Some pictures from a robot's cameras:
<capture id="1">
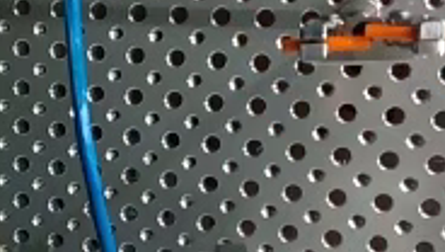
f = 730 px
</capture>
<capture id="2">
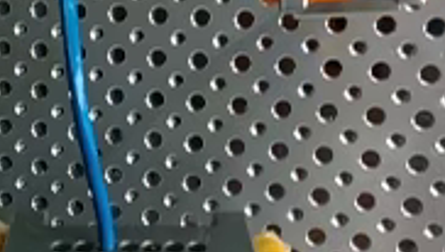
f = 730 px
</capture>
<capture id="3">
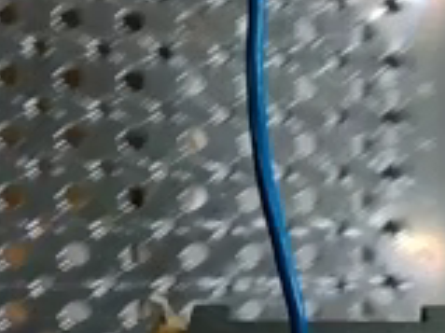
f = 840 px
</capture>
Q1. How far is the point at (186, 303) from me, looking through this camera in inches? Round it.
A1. 11 inches

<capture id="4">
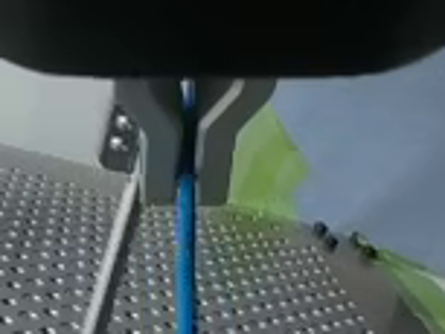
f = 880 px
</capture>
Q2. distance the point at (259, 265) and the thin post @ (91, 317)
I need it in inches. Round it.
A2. 12 inches

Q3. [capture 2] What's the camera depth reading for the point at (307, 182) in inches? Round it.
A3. 14 inches

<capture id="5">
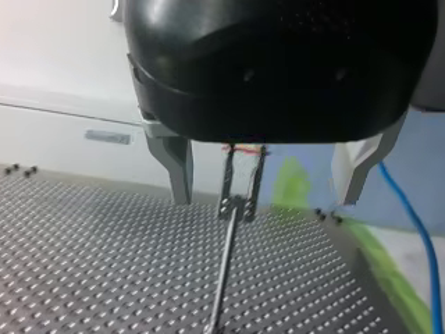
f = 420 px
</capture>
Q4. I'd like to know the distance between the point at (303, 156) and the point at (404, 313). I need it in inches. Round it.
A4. 25 inches

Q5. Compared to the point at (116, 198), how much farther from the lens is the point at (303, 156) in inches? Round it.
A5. 16 inches

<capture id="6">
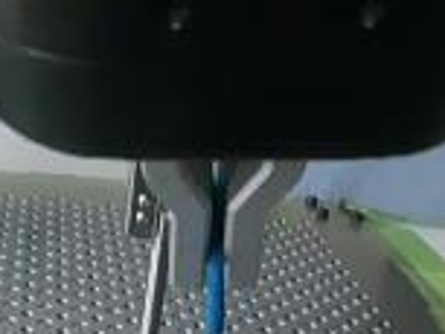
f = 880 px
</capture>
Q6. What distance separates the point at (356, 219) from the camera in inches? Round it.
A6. 29 inches

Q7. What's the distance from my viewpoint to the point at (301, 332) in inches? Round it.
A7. 21 inches

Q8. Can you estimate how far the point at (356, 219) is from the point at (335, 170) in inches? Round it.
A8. 10 inches

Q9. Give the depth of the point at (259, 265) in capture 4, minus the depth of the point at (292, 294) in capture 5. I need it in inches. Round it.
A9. 5 inches

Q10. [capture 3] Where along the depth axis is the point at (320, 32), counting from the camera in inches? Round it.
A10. 12 inches

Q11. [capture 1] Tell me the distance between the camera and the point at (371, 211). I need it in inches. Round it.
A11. 14 inches

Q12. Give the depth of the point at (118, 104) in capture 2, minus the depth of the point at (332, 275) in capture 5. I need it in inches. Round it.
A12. -6 inches

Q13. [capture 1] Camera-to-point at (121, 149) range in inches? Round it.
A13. 14 inches

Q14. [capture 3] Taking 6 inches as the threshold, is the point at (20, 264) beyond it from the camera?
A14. Yes

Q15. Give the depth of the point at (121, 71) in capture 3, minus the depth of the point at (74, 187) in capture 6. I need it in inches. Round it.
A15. -17 inches

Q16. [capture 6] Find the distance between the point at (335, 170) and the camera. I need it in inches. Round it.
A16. 39 inches

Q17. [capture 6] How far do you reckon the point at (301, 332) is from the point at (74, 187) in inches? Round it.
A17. 11 inches

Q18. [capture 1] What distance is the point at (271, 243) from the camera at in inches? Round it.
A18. 14 inches

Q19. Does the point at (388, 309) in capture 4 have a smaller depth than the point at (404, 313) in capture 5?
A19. No

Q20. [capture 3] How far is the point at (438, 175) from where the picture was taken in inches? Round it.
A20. 12 inches

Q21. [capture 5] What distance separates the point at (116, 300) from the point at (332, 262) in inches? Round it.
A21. 12 inches

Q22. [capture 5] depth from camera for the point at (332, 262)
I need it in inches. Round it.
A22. 22 inches

